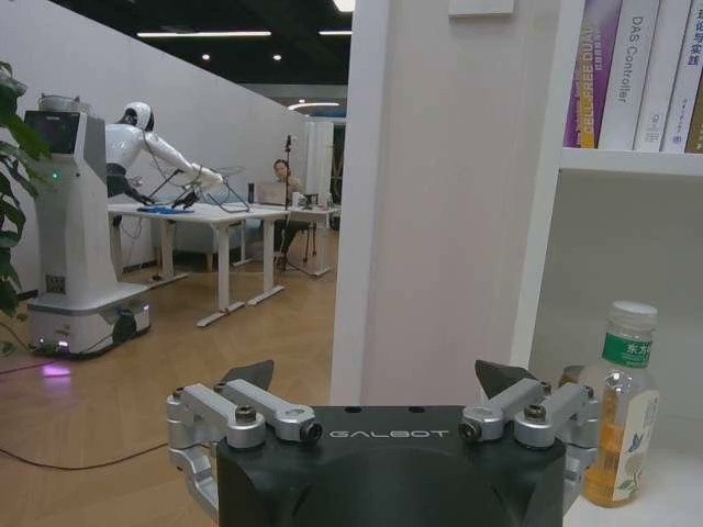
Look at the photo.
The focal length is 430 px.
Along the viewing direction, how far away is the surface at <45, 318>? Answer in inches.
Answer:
87.5 inches
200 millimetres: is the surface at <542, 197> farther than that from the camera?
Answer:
yes
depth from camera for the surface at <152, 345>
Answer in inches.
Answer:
100.6 inches
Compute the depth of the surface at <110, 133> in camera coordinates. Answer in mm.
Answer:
2475 millimetres
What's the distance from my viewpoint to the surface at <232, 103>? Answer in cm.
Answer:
548.3 centimetres
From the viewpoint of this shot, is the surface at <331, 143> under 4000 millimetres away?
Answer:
no
